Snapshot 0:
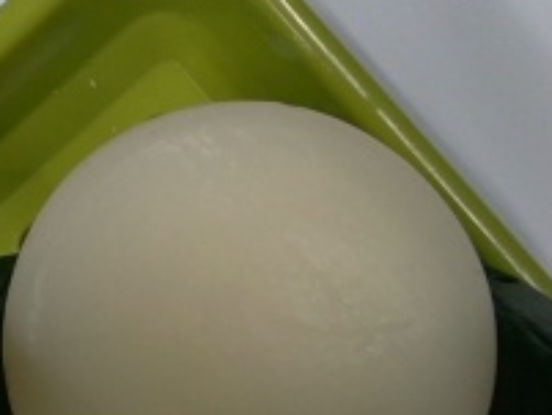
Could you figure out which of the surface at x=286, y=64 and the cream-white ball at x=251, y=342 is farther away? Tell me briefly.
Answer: the surface at x=286, y=64
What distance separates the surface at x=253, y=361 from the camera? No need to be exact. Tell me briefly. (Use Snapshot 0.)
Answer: The camera is 70 mm from the surface at x=253, y=361.
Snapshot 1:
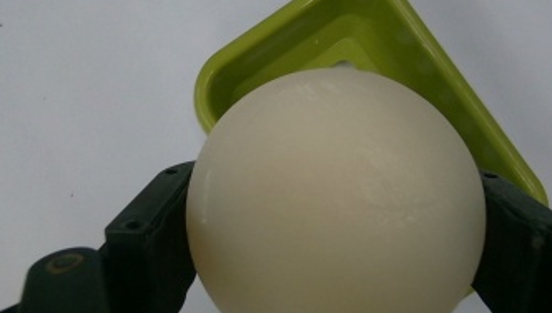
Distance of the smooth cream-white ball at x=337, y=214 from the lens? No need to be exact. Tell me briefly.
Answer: Looks like 70 mm.
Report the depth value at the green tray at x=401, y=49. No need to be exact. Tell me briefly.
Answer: Its depth is about 148 mm.
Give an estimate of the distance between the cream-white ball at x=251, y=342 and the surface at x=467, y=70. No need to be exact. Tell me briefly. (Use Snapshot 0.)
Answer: approx 90 mm
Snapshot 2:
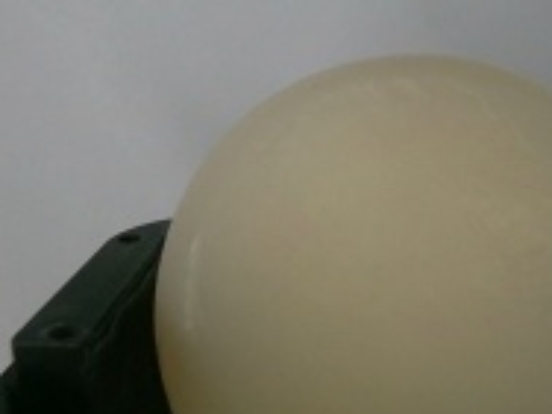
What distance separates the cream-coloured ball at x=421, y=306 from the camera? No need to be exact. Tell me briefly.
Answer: Approximately 68 mm.
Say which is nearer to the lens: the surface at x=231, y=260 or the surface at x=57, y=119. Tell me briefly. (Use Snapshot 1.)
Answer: The surface at x=231, y=260, I think.
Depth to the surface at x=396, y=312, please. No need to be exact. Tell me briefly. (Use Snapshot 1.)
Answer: Roughly 70 mm.
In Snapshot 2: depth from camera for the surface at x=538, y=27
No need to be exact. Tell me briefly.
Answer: The camera is 138 mm from the surface at x=538, y=27.
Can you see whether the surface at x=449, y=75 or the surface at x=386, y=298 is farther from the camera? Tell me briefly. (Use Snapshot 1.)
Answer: The surface at x=449, y=75 lies farther out.
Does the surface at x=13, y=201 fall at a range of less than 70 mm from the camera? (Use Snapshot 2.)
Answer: no
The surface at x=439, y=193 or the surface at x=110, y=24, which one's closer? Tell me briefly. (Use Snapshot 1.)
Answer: The surface at x=439, y=193 is closer.
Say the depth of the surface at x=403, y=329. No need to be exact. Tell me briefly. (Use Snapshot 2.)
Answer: Estimated at 69 mm.
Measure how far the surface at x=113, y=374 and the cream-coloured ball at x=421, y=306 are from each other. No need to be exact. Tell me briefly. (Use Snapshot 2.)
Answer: ~34 mm
